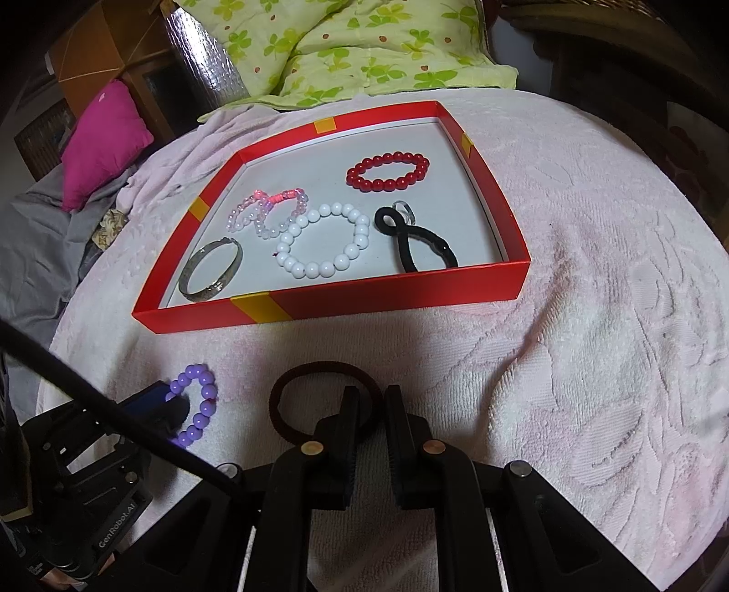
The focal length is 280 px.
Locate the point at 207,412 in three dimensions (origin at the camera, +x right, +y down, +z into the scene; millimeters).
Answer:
(-93, 53, 136)

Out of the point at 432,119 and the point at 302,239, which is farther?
the point at 432,119

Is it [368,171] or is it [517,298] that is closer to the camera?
[517,298]

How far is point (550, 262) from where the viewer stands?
14.7 cm

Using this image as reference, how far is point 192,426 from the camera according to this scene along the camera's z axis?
0.134 m

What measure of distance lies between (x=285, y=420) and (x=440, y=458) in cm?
8.5

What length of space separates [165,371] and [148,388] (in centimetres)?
2.8

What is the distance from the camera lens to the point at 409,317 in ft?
0.471

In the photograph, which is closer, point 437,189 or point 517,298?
point 517,298

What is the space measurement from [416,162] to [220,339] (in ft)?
0.675

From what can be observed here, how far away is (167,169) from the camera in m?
0.419

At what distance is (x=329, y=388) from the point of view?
5.22 inches

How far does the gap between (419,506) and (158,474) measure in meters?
0.174

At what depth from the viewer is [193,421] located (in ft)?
0.440

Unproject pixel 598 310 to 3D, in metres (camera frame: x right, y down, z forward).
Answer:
(0.130, -0.006, 0.120)

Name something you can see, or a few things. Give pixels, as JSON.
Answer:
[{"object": "dark red hair tie", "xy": [319, 401]}]

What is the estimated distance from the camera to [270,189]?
0.248 meters

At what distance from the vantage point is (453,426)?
111mm
